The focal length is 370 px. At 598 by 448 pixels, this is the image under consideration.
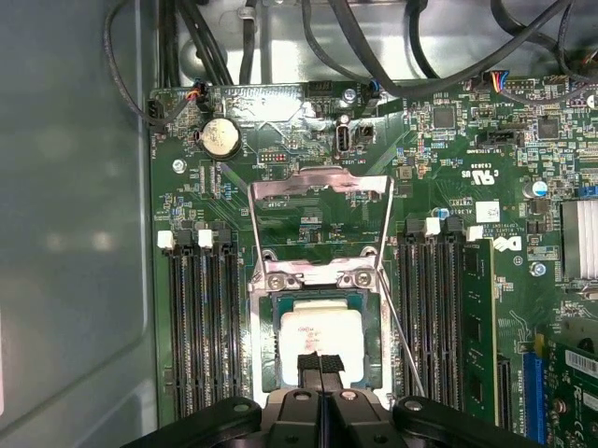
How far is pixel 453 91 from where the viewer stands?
20.5cm

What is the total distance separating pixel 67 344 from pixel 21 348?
22 mm

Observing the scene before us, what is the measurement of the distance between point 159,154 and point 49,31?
0.084 m

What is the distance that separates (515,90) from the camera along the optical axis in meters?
0.205

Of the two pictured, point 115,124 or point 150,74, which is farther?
point 150,74

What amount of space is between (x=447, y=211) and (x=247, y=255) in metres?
0.110

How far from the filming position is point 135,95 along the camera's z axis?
194 mm

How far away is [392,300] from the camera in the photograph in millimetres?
202

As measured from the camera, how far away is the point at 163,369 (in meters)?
0.202

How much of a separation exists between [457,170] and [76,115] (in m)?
0.185

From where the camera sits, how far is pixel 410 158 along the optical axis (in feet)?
0.669

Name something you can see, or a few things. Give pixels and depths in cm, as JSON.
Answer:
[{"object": "cpu", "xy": [322, 331], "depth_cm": 18.5}, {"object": "coin battery", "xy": [220, 136], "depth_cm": 19.8}, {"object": "dark socket", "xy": [277, 320], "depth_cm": 19.9}]

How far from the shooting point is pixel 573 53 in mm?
214

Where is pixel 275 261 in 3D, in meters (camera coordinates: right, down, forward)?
(-0.013, 0.018, 0.201)

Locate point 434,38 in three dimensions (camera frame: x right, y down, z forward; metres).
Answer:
(0.081, -0.113, 0.219)

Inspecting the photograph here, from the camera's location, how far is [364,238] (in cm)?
20.4

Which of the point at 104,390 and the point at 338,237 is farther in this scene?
the point at 338,237
